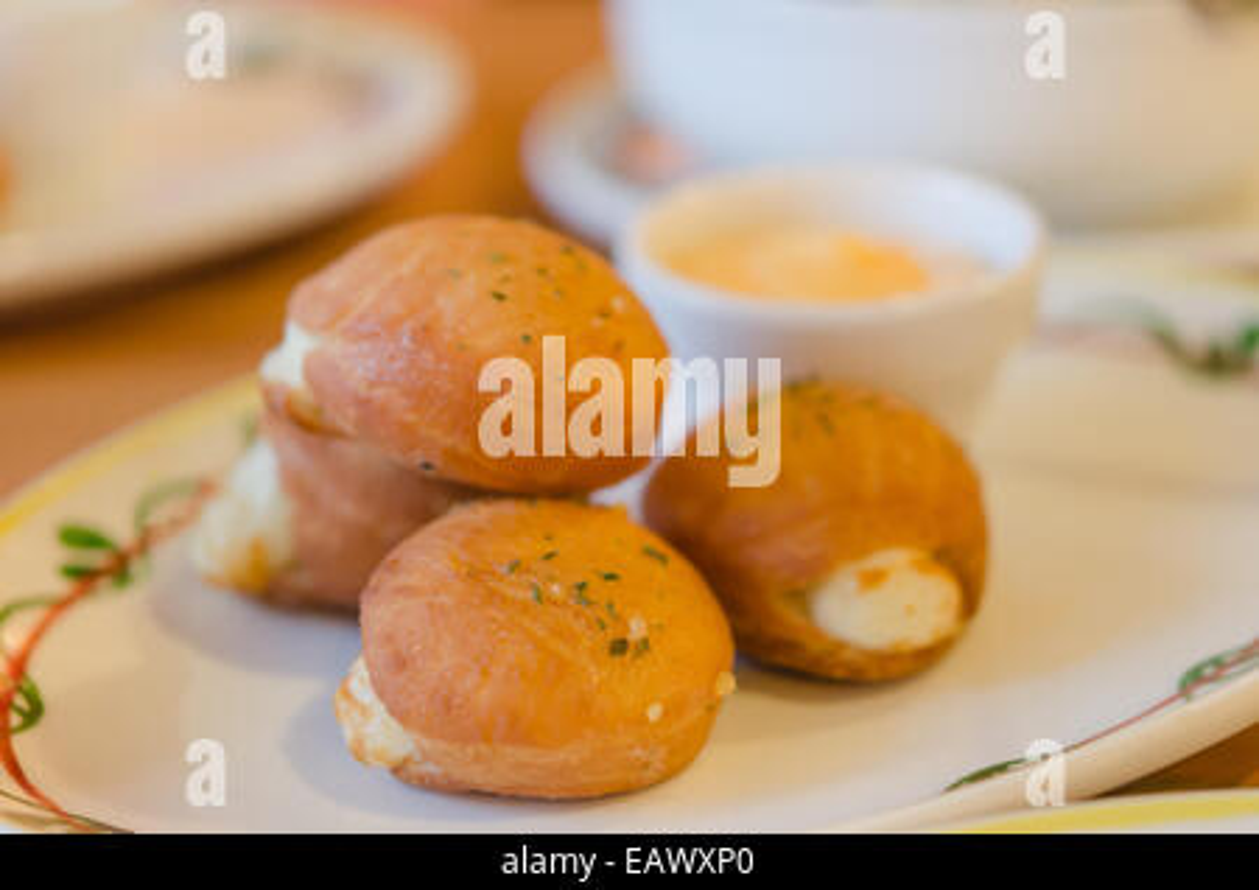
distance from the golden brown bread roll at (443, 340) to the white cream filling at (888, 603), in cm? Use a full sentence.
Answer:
The direct distance between the golden brown bread roll at (443, 340) and the white cream filling at (888, 603) works out to 7.3 cm.
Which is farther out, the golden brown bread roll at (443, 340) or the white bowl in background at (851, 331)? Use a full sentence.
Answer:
In terms of distance to the camera, between the golden brown bread roll at (443, 340) and the white bowl in background at (851, 331) the larger belongs to the white bowl in background.
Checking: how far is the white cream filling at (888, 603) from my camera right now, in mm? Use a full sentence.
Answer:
The distance from the camera to the white cream filling at (888, 603) is 336 mm.
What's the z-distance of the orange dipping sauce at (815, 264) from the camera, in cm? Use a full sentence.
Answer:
In this image, the depth of the orange dipping sauce at (815, 264) is roughly 41.1 cm.
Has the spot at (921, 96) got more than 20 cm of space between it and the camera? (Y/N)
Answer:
Y
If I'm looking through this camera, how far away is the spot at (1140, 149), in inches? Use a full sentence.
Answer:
The camera is separated from the spot at (1140, 149) by 20.1 in.
